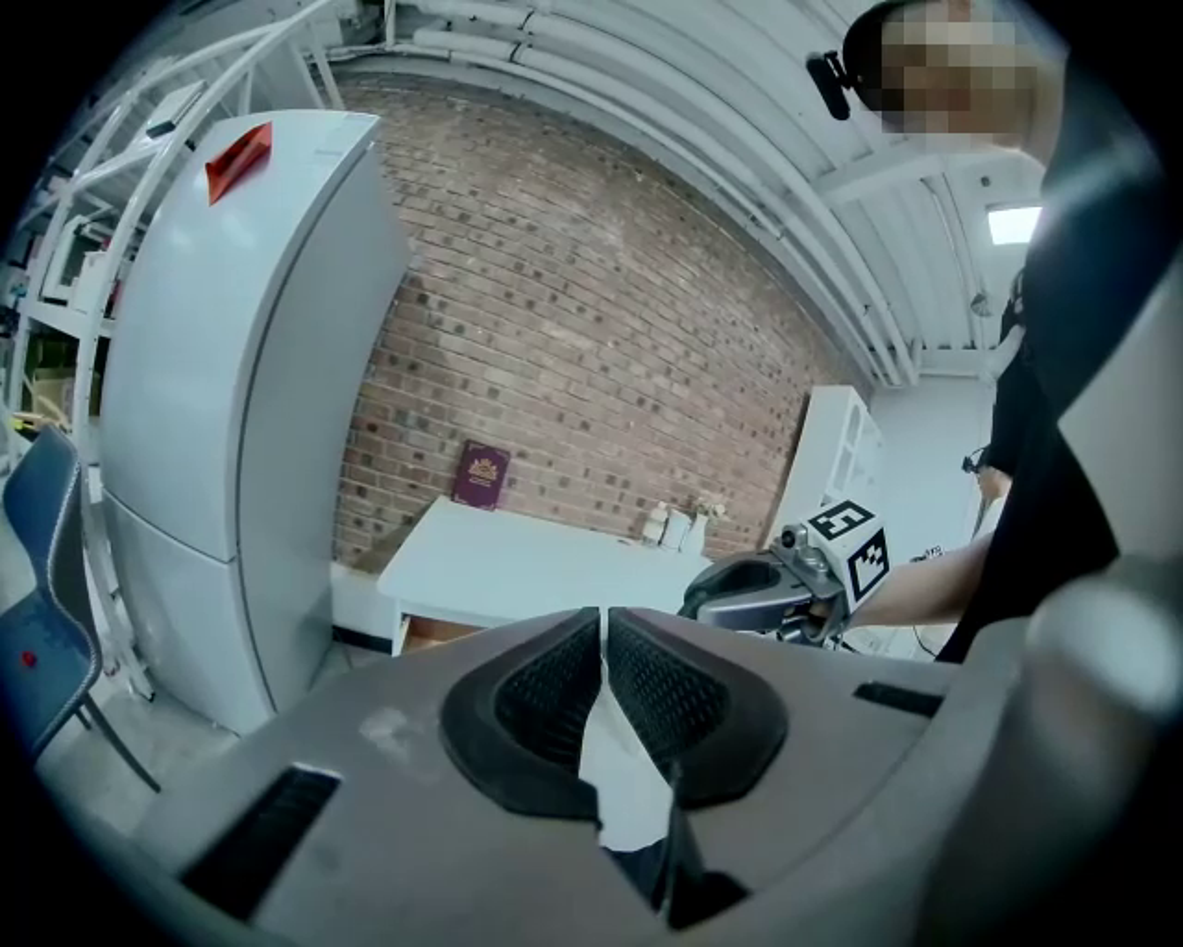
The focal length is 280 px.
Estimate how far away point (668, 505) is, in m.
1.217
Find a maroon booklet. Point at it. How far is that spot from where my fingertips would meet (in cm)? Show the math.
Where the fingertips would meet: pixel (615, 600), depth: about 11.0 cm
Maroon booklet: pixel (483, 468), depth: about 91.4 cm
Forward = object depth - fingertip depth = 91.4 - 11.0 = 80.4 cm
Right of the fingertips: about -39.3 cm
Down from the fingertips: about -6.4 cm
Straight-line distance = sqrt(forward^2 + right^2 + down^2) = sqrt(80.4^2 + (-39.3)^2 + (-6.4)^2) = 89.7 cm
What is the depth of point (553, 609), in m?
0.537
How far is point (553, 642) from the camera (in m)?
0.073
